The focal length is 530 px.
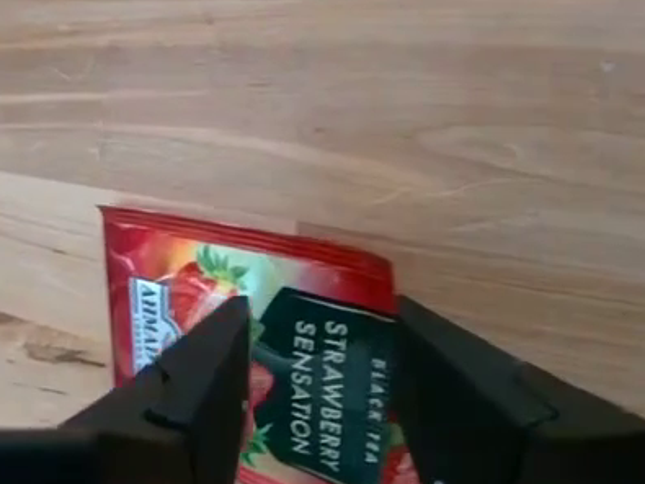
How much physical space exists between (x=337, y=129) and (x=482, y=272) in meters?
0.04

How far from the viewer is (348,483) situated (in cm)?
11.4

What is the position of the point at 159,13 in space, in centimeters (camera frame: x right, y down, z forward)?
(-3.4, -4.8, 10.7)

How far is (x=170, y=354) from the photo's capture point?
0.252 feet

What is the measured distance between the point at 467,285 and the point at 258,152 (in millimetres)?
48

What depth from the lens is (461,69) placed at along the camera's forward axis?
91 millimetres

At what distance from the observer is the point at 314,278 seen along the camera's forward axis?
104 mm

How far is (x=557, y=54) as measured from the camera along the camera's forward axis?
0.282ft

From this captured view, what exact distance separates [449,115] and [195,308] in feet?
0.21

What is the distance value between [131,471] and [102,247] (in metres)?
0.10

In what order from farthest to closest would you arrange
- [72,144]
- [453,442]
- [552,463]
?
1. [72,144]
2. [453,442]
3. [552,463]

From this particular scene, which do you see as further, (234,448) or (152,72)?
(152,72)

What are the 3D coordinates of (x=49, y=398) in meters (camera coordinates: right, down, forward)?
(-0.082, 0.047, 0.153)

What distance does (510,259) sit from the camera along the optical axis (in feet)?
0.32

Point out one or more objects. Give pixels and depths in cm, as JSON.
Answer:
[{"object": "strawberry sachet", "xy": [307, 358], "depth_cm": 10.8}]

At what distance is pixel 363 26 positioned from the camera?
9.4cm

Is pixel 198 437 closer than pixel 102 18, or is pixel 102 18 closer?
pixel 198 437

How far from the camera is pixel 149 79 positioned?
112 mm
